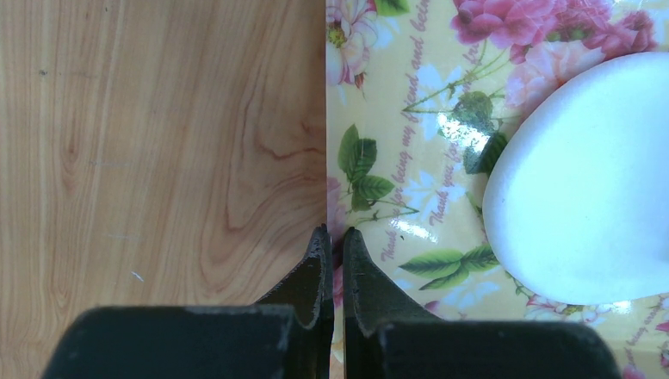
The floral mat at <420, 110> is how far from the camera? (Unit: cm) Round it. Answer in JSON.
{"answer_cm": 12}
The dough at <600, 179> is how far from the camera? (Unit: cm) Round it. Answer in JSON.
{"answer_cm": 12}
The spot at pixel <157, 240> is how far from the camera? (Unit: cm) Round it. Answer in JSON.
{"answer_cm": 16}
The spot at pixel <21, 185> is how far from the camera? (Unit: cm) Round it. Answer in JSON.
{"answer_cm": 16}
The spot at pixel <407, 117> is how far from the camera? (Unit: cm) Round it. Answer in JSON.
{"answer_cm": 13}
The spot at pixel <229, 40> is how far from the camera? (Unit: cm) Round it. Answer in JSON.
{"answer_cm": 12}
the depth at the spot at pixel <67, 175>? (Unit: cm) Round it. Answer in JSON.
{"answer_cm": 15}
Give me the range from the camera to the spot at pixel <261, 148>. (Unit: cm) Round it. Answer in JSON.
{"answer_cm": 14}
